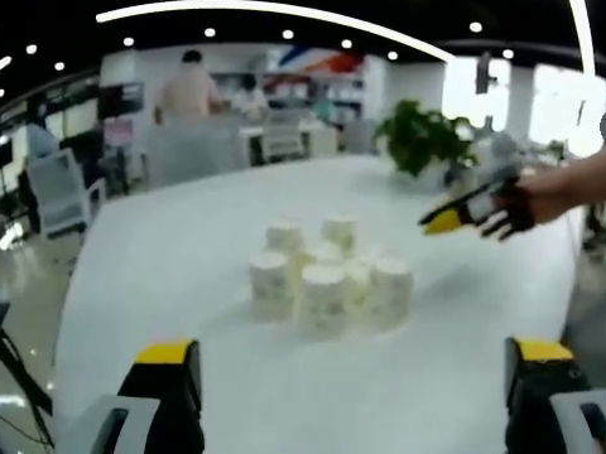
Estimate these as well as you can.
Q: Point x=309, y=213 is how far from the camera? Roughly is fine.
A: I'd estimate 69 cm.
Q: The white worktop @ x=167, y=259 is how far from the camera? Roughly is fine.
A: I'd estimate 50 cm.
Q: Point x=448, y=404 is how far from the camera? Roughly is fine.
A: I'd estimate 21 cm.
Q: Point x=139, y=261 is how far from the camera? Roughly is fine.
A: I'd estimate 49 cm.
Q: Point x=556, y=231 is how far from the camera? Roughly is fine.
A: I'd estimate 53 cm.
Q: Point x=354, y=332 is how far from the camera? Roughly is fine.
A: I'd estimate 32 cm.
